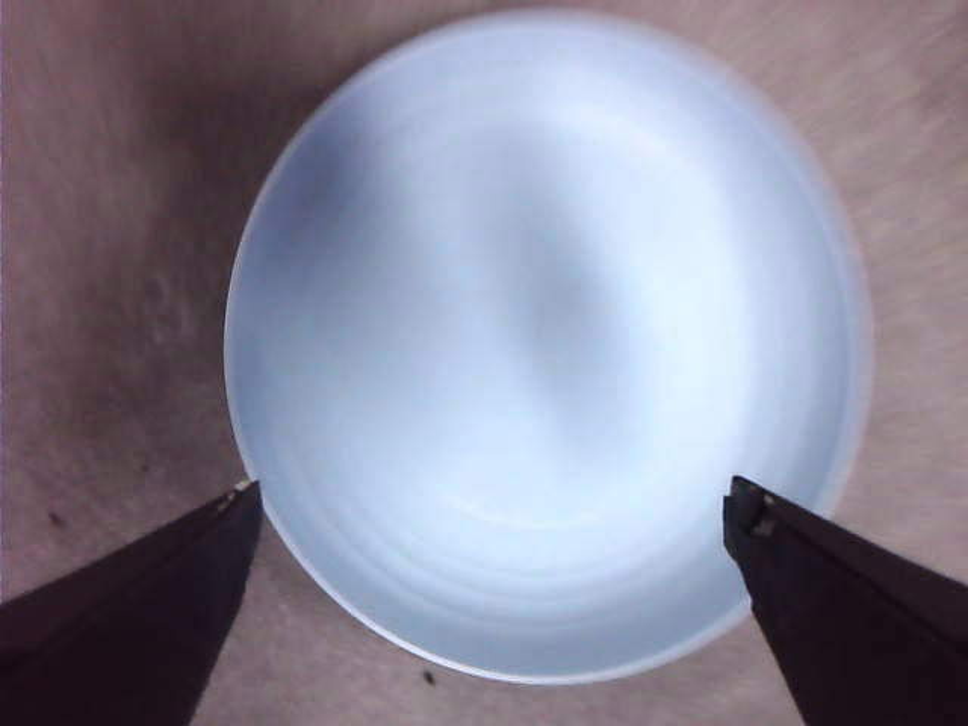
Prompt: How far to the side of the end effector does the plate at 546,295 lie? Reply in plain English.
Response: 1.7 cm right to line up with the plate at 546,295.

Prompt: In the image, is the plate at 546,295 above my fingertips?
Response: Yes.

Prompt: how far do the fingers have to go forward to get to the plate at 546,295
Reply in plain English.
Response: I'd say 10.8 cm.

